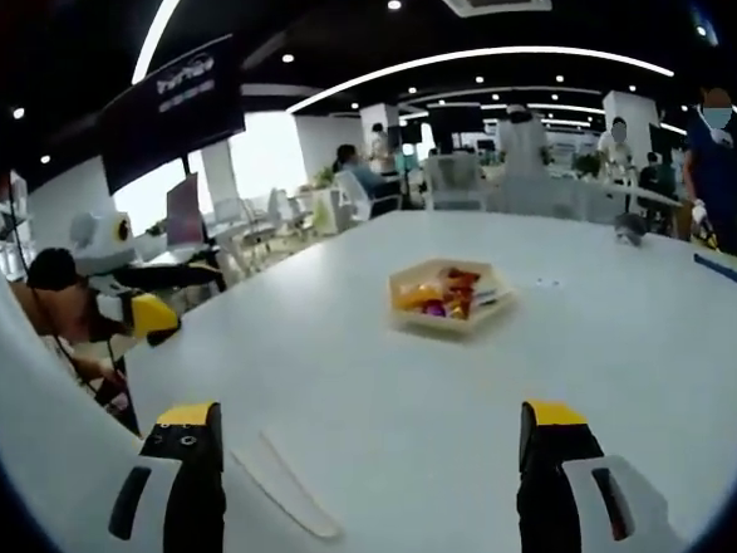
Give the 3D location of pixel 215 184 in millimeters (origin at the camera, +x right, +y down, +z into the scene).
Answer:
(-2744, -1666, 4005)

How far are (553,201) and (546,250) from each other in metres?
0.54

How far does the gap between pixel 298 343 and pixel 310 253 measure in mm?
469

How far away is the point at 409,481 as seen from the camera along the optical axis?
17.0 cm

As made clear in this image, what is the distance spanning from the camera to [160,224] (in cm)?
203.5

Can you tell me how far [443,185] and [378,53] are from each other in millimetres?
3020

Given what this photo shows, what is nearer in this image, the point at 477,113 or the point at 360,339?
the point at 360,339

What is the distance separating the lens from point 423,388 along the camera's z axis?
0.27 meters

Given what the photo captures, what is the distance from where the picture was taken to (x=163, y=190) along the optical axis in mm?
3157

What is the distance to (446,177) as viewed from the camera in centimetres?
190.1

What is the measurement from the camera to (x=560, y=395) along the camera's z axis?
0.678 ft

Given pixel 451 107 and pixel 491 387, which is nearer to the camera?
pixel 491 387

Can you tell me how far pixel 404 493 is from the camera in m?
0.16

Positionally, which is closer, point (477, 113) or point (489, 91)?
point (477, 113)

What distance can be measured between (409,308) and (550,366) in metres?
0.22

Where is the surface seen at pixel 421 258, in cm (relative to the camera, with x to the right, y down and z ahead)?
(12.5, -4.3, 62.4)

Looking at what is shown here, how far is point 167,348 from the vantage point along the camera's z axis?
0.41 meters
